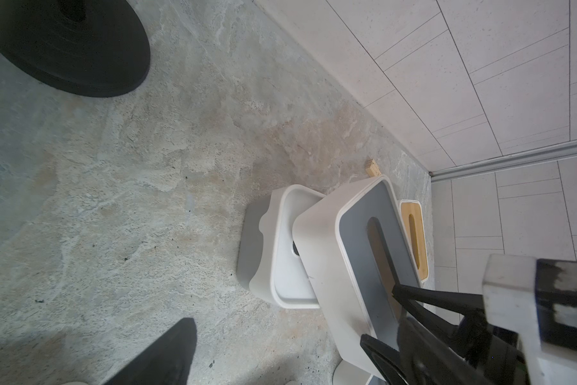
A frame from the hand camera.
The forward offset of the all-white box seen at <290, 247> from the gripper's fingertips along the gripper's pointing direction is 12cm.
Compared with the fingertips, the all-white box seen at <290, 247> sits off to the side by 1cm to the left.
